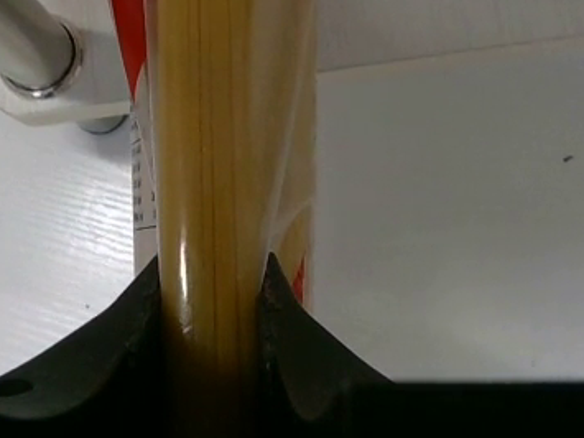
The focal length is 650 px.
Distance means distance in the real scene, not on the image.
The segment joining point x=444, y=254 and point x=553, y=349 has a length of 5.7 centimetres.
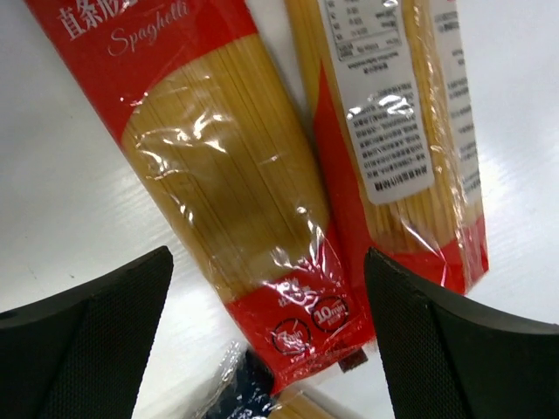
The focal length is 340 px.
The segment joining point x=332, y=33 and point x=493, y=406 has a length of 13.4 centimetres.
